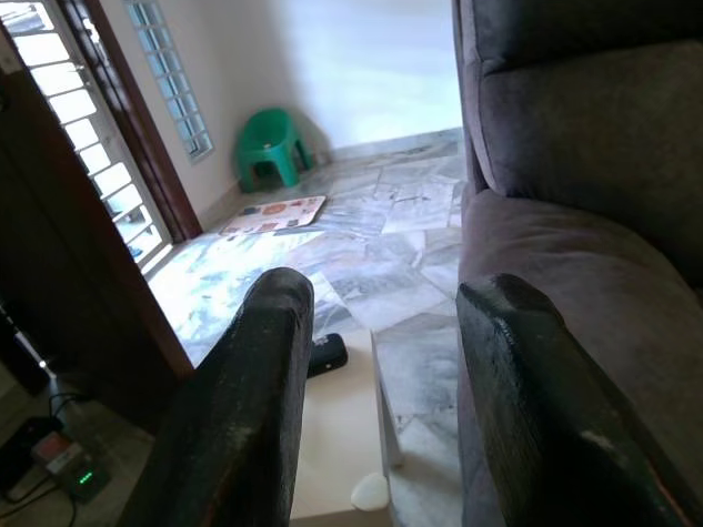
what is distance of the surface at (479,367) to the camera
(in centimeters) 8.9
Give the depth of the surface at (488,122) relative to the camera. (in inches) 25.5
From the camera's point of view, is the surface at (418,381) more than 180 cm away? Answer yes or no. No
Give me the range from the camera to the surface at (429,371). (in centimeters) 116.4
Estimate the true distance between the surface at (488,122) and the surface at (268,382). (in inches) 26.0
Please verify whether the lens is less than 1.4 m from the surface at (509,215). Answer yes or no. Yes
